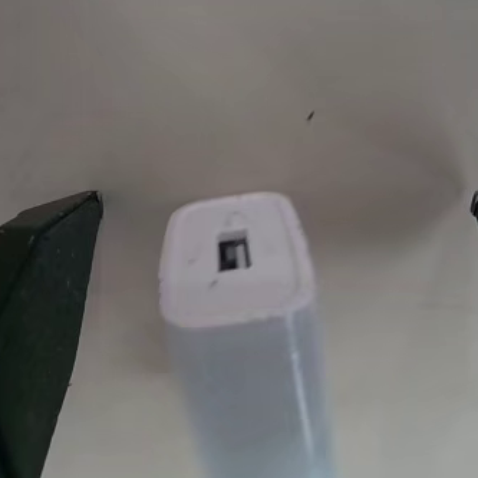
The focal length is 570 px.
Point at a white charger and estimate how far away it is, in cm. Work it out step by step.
Location: (239, 289)
Endpoints: (175, 363), (319, 343)
Size in pixels = √((319 - 175)² + (363 - 343)²) = 145 px
Physical size ≈ 2.1 cm
Distance from the camera = focal length × physical size / size in pixels = 570 × 2.1 / 145 = 8.3 cm
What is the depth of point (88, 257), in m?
0.10
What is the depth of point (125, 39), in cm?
9.8
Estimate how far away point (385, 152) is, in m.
0.11
